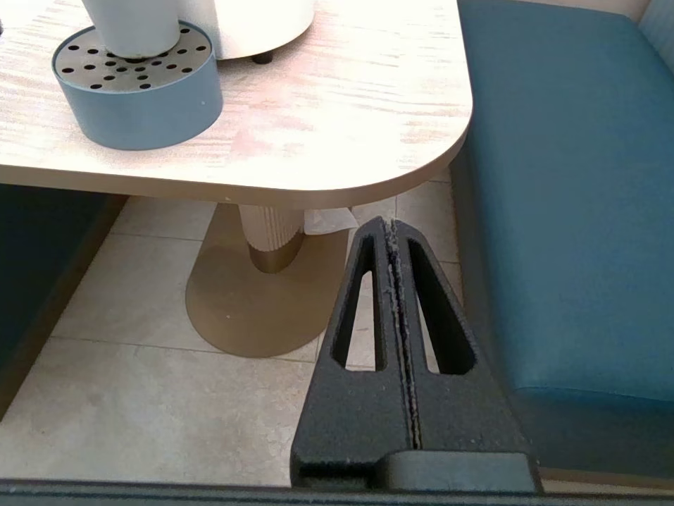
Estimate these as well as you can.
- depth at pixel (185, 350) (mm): 1017
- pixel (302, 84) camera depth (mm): 414
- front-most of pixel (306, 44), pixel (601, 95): pixel (306, 44)
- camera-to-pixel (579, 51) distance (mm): 1056
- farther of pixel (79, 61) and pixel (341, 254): pixel (341, 254)
